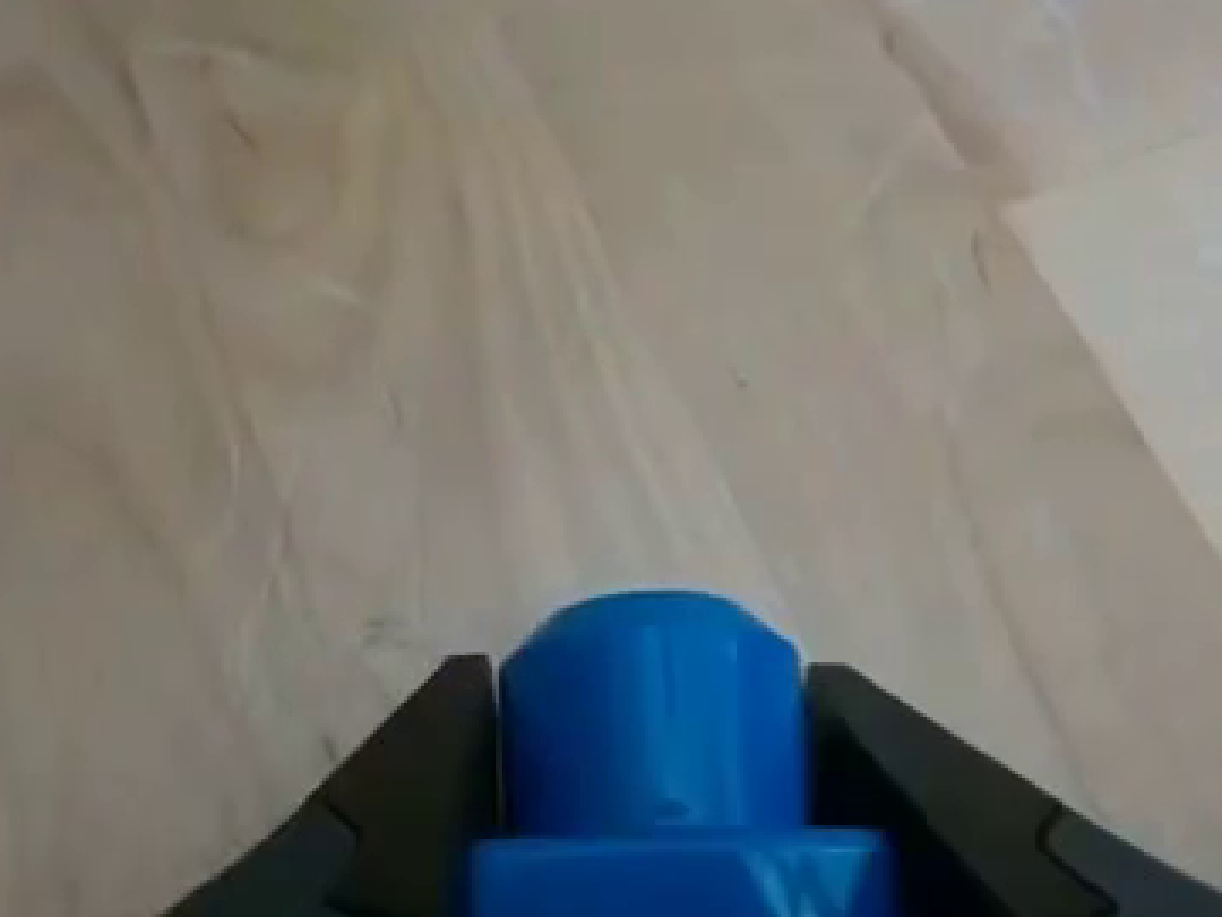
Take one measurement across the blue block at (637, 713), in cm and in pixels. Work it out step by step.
Actual span ≈ 2.5 cm
Edges: (499, 719), (804, 707)
Span in pixels = √((804 − 499)² + (719 − 707)²) = 305 px
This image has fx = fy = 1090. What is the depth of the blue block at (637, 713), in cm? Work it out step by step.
Depth = focal length × actual span ÷ span in pixels = 1090 × 2.5 ÷ 305 = 8.9 cm
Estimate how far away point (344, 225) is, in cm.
11.7
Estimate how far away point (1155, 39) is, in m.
0.129
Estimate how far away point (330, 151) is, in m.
0.121
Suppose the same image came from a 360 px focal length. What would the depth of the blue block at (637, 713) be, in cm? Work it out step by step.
Depth = focal length × actual span ÷ span in pixels = 360 × 2.5 ÷ 305 = 3.0 cm
